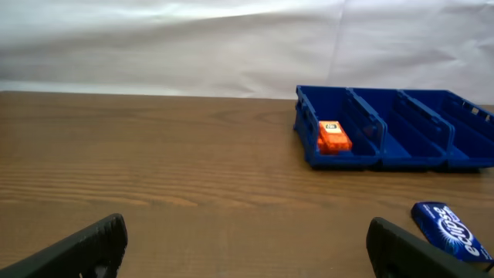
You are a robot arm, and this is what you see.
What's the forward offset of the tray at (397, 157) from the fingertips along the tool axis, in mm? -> 255mm
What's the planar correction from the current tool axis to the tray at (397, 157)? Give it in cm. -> right by 21.1cm / down by 11.1cm
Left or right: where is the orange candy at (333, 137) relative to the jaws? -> right
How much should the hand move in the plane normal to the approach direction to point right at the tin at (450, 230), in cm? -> right by 21.5cm / down by 13.1cm
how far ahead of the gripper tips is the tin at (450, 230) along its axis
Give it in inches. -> 5.4in
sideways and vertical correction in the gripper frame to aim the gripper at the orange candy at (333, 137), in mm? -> right by 122mm / down by 94mm
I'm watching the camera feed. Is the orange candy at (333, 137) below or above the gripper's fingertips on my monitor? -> above
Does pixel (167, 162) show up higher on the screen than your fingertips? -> yes
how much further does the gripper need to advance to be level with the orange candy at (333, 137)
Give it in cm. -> 28.3cm
